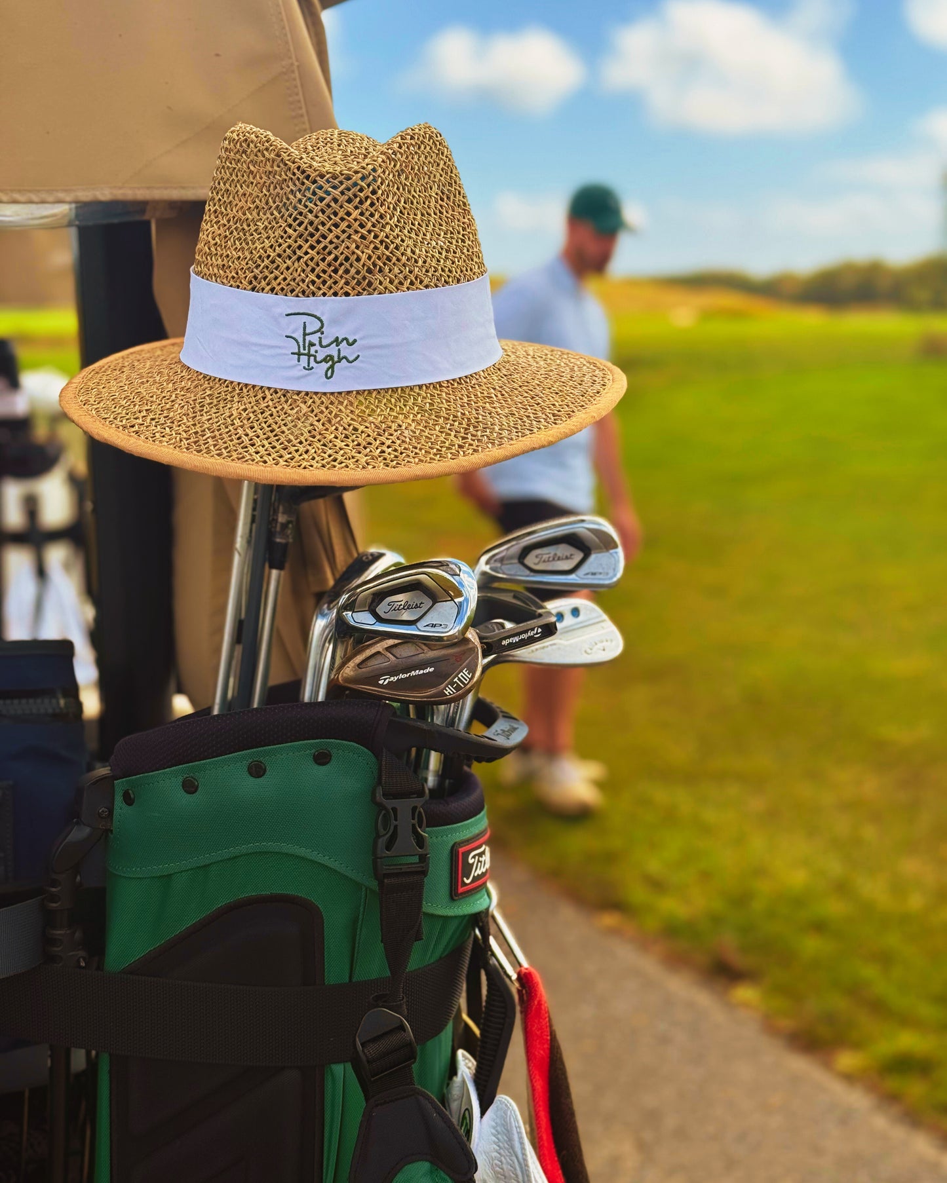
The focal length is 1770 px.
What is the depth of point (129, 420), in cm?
106.5
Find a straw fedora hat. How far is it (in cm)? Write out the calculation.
Location: (340, 331)
Edge pixels: (65, 388), (610, 365)
Apparent span = √((610 - 65)² + (388 - 365)²) = 545 px
Real span ≈ 32.4 cm
Distance = focal length × real span / apparent span = 1770 × 32.4 / 545 = 105.2 cm
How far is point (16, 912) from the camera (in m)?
1.004
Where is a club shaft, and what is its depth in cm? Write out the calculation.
Location: (234, 597)
Edge pixels: (218, 713), (249, 481)
Apparent span = √((249 - 218)² + (713 - 481)²) = 234 px
Real span ≈ 15.5 cm
Distance = focal length × real span / apparent span = 1770 × 15.5 / 234 = 117.2 cm
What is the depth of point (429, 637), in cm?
101.3
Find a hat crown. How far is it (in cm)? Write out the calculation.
Location: (336, 215)
Edge pixels: (206, 213), (471, 218)
Apparent span = √((471 - 206)² + (218 - 213)²) = 265 px
Real span ≈ 15.8 cm
Distance = focal length × real span / apparent span = 1770 × 15.8 / 265 = 105.5 cm
